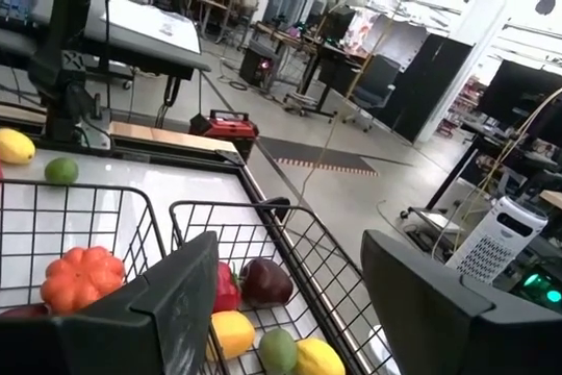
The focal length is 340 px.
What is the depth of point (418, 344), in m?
0.07
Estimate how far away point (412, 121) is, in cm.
566.6
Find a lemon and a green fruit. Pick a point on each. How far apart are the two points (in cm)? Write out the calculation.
Lemon: pixel (13, 146), depth ≈ 54.1 cm
Green fruit: pixel (277, 343), depth ≈ 40.0 cm
Gap across the image ≈ 48.9 cm
Depth gap = 54.1 - 40.0 = 14.1 cm
Distance = sqrt(gap across the image^2 + depth gap^2) = sqrt(48.9^2 + 14.1^2) = 50.9 cm
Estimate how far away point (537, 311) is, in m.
0.06
